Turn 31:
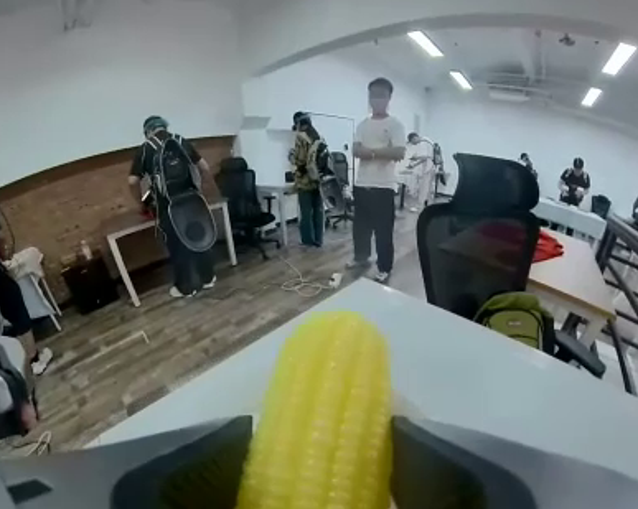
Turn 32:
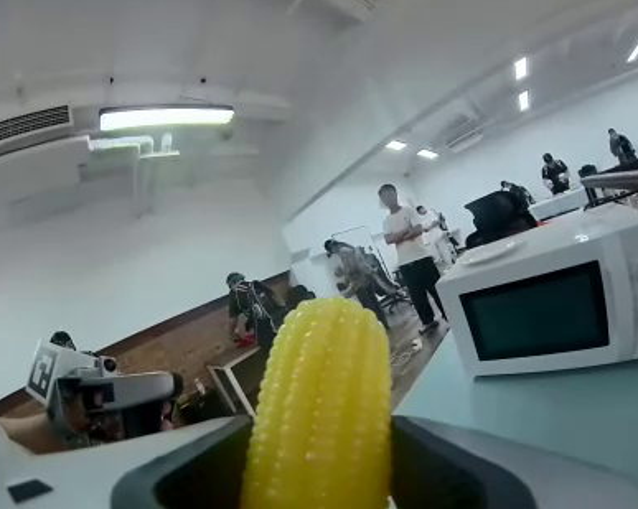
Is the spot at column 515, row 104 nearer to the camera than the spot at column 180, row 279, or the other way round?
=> The spot at column 180, row 279.
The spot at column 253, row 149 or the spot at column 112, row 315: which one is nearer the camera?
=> The spot at column 112, row 315.
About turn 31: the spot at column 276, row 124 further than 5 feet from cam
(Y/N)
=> Y.
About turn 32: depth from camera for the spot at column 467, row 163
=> About 18.0 feet.
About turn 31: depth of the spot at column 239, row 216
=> About 9.0 feet.
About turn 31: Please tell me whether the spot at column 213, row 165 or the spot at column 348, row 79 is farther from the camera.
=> The spot at column 348, row 79.
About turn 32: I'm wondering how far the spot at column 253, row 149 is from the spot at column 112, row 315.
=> About 8.9 feet.
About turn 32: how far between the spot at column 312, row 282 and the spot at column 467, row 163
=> About 16.0 feet.
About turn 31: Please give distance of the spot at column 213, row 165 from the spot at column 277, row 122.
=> About 3.3 feet.
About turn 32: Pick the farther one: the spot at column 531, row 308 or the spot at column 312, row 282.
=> The spot at column 312, row 282.
